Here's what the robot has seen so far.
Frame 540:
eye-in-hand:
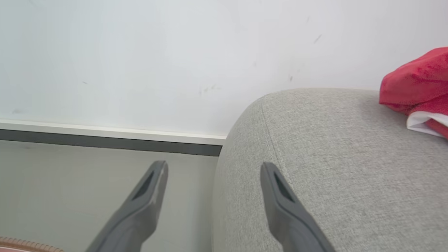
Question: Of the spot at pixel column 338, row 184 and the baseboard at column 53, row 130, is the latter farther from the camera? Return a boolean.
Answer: true

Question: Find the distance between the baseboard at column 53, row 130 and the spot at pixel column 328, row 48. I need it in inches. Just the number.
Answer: 28.1

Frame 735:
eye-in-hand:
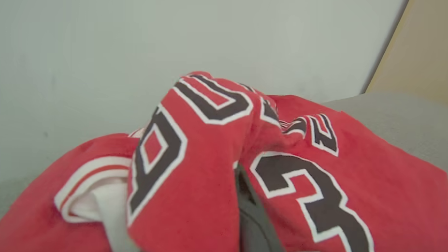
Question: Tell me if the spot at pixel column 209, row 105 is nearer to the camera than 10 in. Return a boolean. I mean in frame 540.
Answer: false

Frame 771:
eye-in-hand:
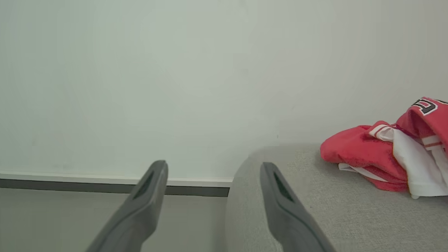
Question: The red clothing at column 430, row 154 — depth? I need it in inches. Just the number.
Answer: 11.9

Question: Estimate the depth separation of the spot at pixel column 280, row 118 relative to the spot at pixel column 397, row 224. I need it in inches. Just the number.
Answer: 17.9

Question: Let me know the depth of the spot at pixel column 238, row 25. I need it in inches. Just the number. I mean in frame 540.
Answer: 19.9

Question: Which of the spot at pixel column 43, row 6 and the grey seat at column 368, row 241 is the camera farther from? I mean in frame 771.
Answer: spot at pixel column 43, row 6

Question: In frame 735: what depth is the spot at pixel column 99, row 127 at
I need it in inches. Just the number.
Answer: 17.7

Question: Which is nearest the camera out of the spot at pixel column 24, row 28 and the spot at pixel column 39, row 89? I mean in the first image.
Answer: spot at pixel column 24, row 28

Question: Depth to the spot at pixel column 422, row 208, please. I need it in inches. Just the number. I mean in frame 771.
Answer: 11.1

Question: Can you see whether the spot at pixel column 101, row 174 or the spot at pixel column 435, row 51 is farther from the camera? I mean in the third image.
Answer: spot at pixel column 101, row 174

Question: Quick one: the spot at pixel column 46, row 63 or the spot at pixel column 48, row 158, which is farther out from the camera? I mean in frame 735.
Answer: spot at pixel column 48, row 158

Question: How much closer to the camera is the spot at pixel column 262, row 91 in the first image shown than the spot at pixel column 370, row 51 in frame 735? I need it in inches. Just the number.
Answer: 9.6

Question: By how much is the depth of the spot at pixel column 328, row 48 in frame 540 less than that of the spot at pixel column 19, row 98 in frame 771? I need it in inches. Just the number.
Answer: 4.7

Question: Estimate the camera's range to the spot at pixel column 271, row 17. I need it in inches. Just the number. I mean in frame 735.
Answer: 21.9

